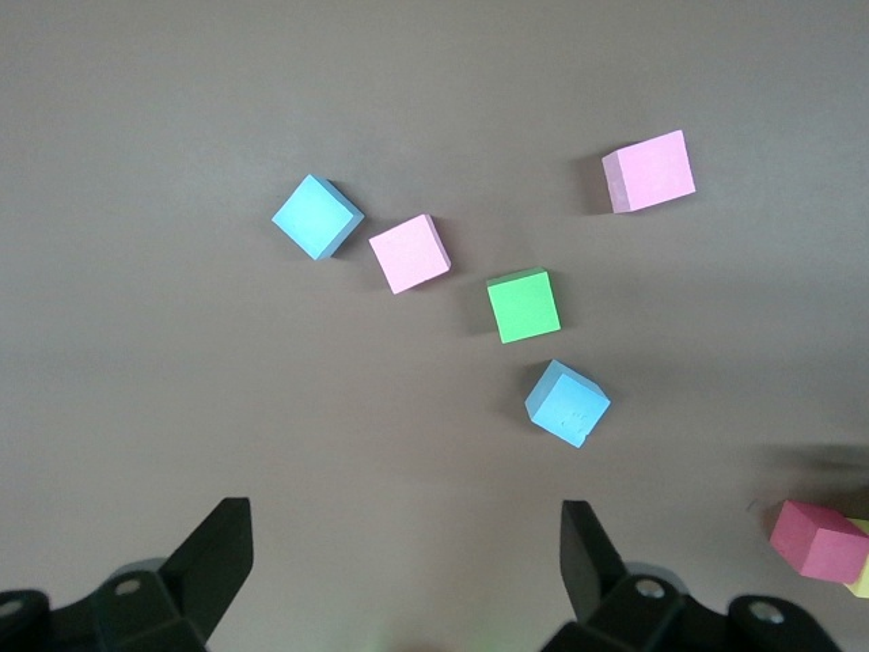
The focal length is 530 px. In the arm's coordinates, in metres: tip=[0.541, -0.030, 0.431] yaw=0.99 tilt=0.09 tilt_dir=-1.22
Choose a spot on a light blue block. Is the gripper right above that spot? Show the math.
Light blue block: pixel (318, 216)
Going straight down, the gripper lands at: (451, 323)
Gap right in the picture ~ -0.128 m
Gap up in the picture ~ 0.118 m
Picture right, in the arm's axes = (cos(yaw), sin(yaw)) = (cos(0.99), sin(0.99)) = (0.549, 0.836)
Picture up, in the arm's axes = (-sin(yaw), cos(yaw)) = (-0.836, 0.549)
Move = gap right * picture right + gap up * picture up = -0.128 * (0.549, 0.836) + 0.118 * (-0.836, 0.549) = (-0.169, -0.042) m
New position = tip + move = (0.541, -0.030) + (-0.169, -0.042) = (0.372, -0.072) m
Distance to move = sqrt((-0.169)**2 + (-0.042)**2) = 0.174 m
Lined up (within 0.02 m)? 0.174 >= 0.02, so no
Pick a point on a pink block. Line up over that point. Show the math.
Pink block: pixel (646, 173)
Going straight down, the gripper lands at: (451, 323)
Gap right in the picture ~ 0.190 m
Gap up in the picture ~ 0.152 m
Picture right, in the arm's axes = (cos(yaw), sin(yaw)) = (cos(0.99), sin(0.99)) = (0.549, 0.836)
Picture up, in the arm's axes = (-sin(yaw), cos(yaw)) = (-0.836, 0.549)
Move = gap right * picture right + gap up * picture up = 0.190 * (0.549, 0.836) + 0.152 * (-0.836, 0.549) = (-0.023, 0.242) m
New position = tip + move = (0.541, -0.030) + (-0.023, 0.242) = (0.518, 0.212) m
Distance to move = sqrt((-0.023)**2 + 0.242**2) = 0.243 m
Lined up to begin with (within 0.02 m)? 0.243 >= 0.02, so no
